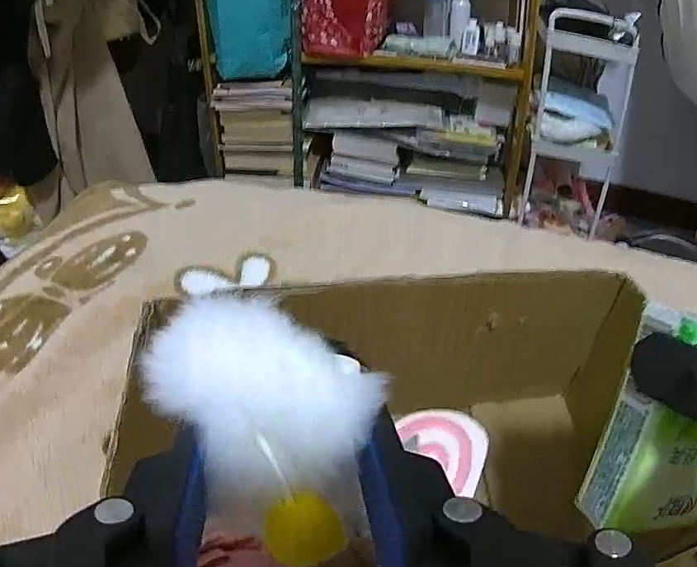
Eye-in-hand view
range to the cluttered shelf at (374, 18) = 36.2 inches.
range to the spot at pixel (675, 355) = 4.8 inches.
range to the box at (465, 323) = 9.9 inches.
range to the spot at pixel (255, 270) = 16.4 inches.
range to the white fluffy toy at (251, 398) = 3.9 inches.
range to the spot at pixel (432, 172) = 44.6 inches.
